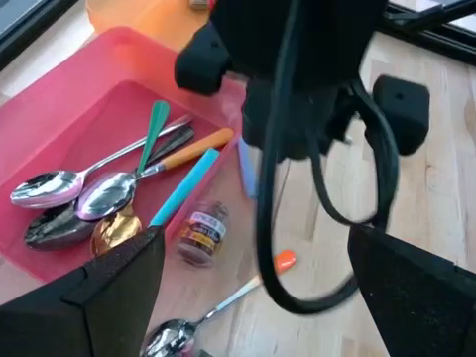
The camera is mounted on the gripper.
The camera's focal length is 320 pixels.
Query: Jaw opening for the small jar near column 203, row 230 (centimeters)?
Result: roughly 3.5 centimeters
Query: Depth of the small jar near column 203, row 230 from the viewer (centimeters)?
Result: roughly 28.1 centimeters
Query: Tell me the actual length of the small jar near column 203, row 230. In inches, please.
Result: roughly 2.4 inches
